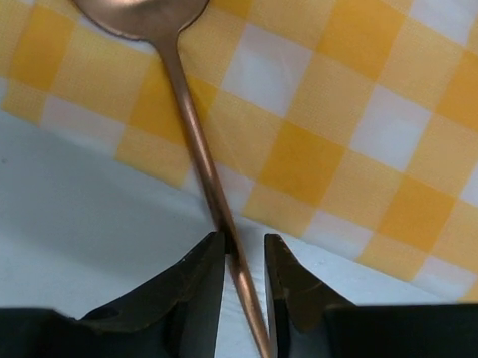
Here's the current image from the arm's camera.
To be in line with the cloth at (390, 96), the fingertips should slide 53 millimetres right.
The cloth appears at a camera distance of 146 millimetres.
